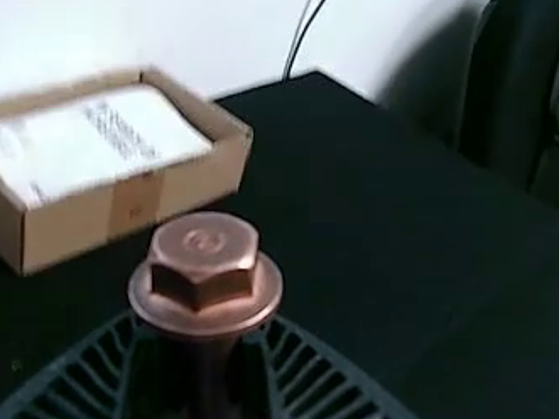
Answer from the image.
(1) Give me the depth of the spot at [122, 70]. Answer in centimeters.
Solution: around 63.7 cm
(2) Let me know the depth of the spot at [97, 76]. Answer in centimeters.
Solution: around 61.7 cm
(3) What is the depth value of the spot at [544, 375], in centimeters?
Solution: around 52.4 cm
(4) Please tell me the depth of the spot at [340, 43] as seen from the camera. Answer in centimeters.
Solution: around 85.4 cm
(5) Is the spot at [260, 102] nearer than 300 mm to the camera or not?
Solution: no
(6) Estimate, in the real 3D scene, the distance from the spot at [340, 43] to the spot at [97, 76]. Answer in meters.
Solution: around 0.330 m
